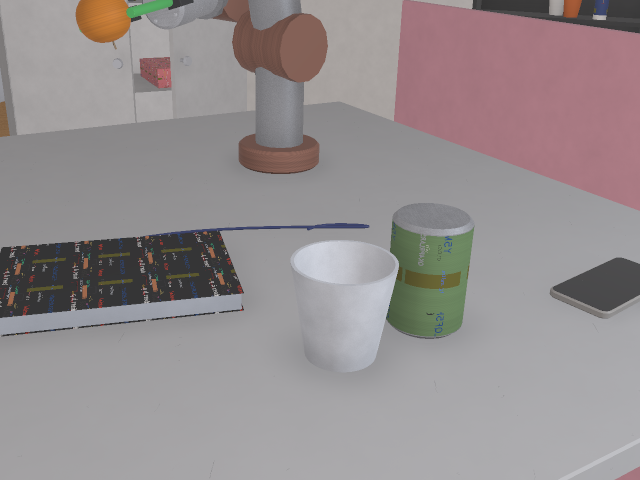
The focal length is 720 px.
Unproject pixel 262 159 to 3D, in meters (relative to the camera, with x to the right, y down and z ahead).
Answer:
(-0.088, -0.123, 1.093)

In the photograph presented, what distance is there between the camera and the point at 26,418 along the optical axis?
21.25 inches

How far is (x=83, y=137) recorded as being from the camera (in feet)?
4.131

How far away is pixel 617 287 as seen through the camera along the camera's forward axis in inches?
29.82

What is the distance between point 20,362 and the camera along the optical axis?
0.608 metres

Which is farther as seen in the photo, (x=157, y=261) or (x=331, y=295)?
(x=157, y=261)

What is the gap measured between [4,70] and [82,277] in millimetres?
1602

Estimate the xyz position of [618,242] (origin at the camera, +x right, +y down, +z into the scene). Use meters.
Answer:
(0.372, 0.003, 0.893)

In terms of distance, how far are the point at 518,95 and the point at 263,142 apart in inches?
21.41

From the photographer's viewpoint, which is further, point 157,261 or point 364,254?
point 157,261

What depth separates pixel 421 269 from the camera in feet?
2.081

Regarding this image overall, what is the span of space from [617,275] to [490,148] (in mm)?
707

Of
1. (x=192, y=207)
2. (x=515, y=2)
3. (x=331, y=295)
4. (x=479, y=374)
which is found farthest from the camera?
(x=515, y=2)

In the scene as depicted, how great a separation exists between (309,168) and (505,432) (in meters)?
0.651

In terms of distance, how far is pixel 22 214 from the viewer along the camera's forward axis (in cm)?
91.8

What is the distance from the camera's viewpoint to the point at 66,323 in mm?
659

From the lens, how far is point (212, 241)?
0.807 meters
